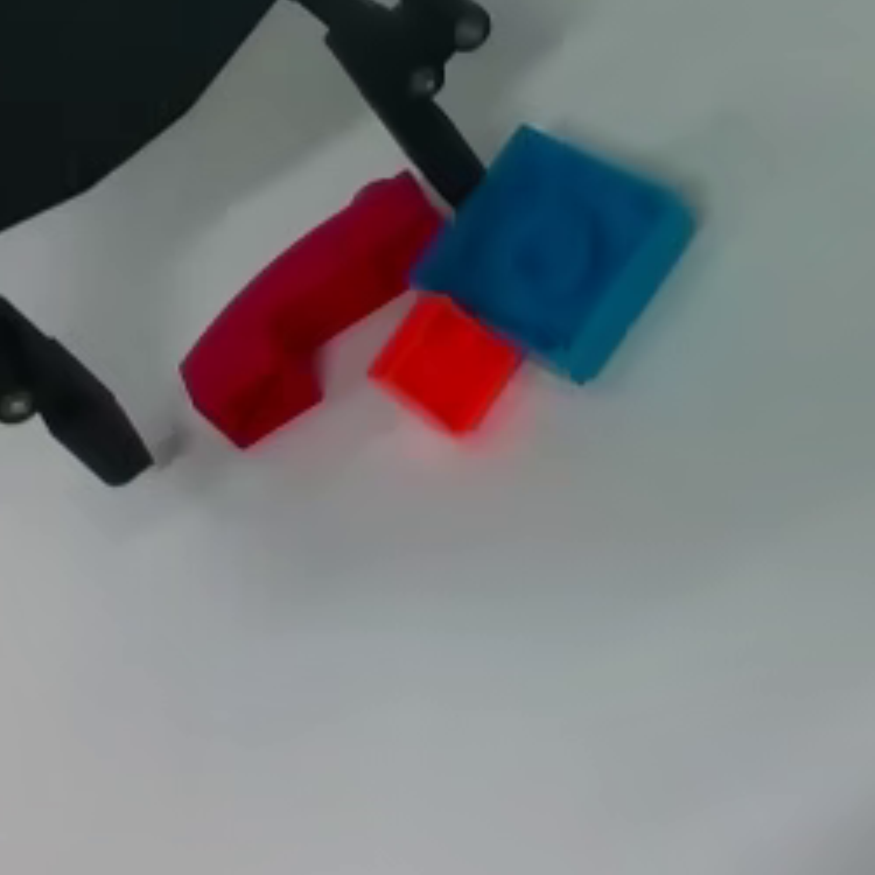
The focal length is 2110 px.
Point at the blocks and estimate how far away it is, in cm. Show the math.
Position in the image: (453, 323)
Edges: (397, 331), (498, 401)
Span in the image = √((498 − 397)² + (401 − 331)²) = 123 px
Real span ≈ 1.9 cm
Distance from the camera = focal length × real span / span in the image = 2110 × 1.9 / 123 = 32.6 cm
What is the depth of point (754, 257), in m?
0.32
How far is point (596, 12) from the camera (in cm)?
35.5
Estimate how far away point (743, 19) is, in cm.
34.4
